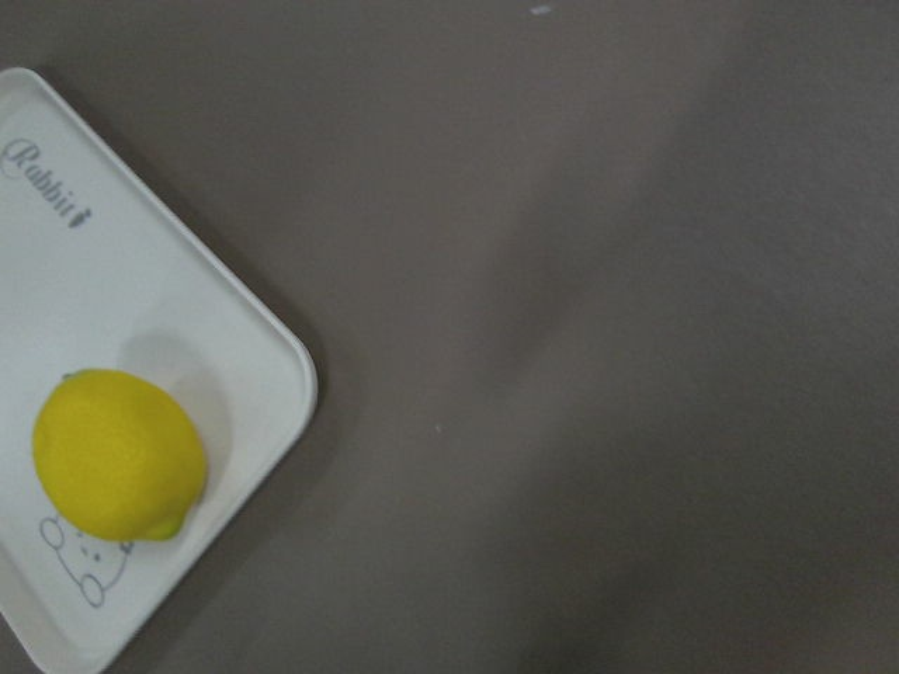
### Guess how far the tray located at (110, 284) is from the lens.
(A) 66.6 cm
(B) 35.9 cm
(B) 35.9 cm

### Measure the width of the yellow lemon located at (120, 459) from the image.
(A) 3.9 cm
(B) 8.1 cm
(B) 8.1 cm

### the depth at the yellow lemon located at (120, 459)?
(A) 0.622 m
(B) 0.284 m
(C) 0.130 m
(B) 0.284 m

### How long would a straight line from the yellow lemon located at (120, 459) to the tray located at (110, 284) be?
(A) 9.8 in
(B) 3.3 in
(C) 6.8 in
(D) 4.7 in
(D) 4.7 in

